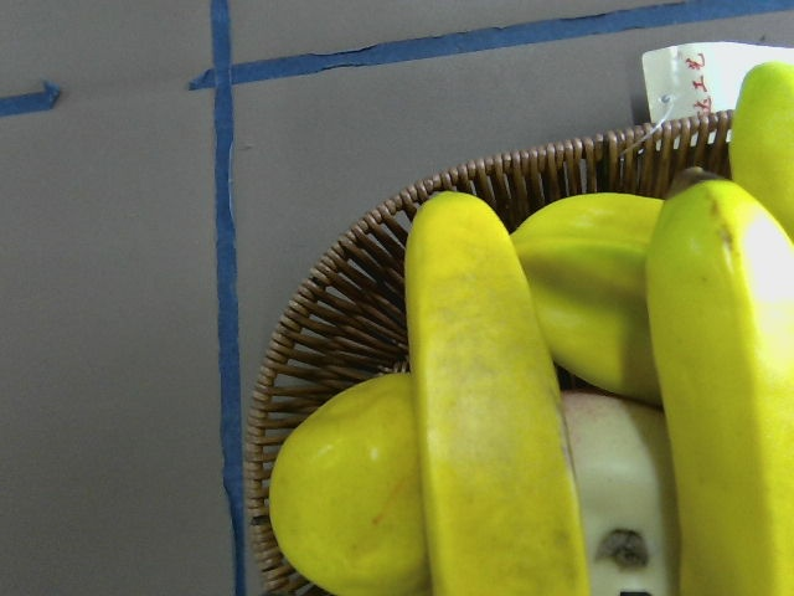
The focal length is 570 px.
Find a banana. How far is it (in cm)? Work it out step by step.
Position in the image: (503, 524)
Opposite edges: (417, 403), (558, 389)
Size in pixels = sqrt((558 - 417)^2 + (403 - 389)^2) = 142 px
Actual size ≈ 3.7 cm
Distance = focal length * actual size / size in pixels = 570 * 3.7 / 142 = 14.9 cm
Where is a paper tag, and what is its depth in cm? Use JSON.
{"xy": [692, 80], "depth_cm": 23.0}
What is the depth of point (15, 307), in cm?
28.2
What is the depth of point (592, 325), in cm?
18.1
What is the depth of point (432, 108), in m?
0.263
